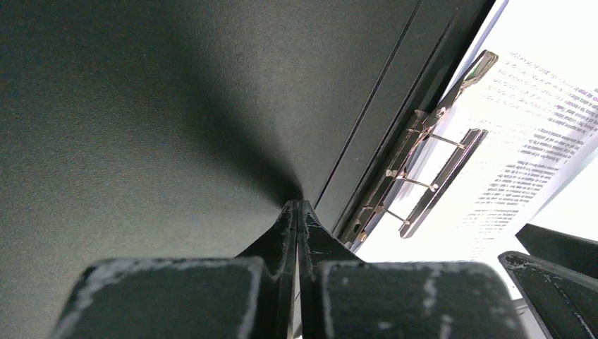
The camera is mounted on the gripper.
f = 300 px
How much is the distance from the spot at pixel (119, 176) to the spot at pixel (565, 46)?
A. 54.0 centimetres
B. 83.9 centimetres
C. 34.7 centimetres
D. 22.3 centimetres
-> D
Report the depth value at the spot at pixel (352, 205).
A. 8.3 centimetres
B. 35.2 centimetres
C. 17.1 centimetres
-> C
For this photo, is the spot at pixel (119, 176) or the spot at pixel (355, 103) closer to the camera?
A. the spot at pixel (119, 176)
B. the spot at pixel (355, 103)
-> A
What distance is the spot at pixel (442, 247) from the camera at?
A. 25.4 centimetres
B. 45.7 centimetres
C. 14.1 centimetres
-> A
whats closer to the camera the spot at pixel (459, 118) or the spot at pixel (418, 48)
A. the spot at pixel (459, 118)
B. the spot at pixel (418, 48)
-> B
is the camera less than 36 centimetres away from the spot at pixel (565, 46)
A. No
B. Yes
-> B
